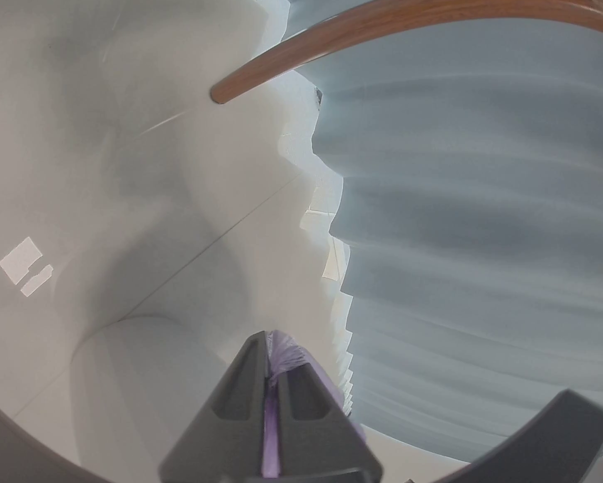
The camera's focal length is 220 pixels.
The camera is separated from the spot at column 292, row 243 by 422 millimeters.
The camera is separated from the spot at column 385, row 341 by 655 millimeters.
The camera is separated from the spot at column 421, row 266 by 474 millimeters.
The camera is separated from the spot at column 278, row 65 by 155 millimeters.
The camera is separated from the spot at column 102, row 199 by 150 millimeters.
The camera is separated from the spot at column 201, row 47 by 190 millimeters.
